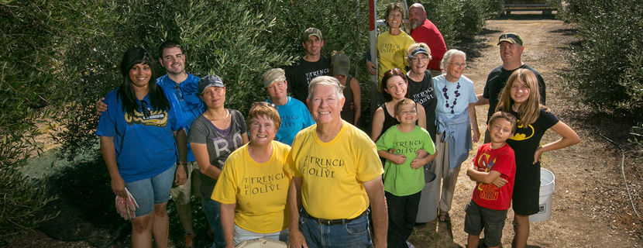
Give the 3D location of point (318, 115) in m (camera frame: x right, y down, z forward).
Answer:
(-0.02, -0.06, 2.85)

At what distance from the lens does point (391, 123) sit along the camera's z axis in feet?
14.9

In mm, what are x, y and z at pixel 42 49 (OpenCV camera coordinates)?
(-2717, -727, 4234)

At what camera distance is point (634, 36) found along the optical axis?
8078 millimetres

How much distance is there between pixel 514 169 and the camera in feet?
13.5

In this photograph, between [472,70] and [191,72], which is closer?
[191,72]

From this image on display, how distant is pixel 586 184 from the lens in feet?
21.7

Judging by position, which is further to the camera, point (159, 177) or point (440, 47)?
point (440, 47)

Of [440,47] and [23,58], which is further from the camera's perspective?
[440,47]

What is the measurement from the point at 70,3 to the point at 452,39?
13.5m

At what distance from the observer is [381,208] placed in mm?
2996

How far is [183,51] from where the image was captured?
5023 millimetres

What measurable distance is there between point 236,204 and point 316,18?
4365 mm

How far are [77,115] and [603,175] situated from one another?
820 cm

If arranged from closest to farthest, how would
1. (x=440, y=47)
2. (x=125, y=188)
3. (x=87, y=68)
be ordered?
(x=125, y=188), (x=87, y=68), (x=440, y=47)

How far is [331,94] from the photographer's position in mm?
2834

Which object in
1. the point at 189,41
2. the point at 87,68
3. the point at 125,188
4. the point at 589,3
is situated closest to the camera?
the point at 125,188

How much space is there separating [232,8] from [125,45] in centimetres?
149

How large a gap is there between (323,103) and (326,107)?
1.3 inches

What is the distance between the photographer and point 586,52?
9.99m

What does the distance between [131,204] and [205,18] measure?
7.59 ft

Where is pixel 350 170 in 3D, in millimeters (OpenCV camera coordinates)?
(193, 306, 2893)

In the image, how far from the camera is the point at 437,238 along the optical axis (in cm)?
504
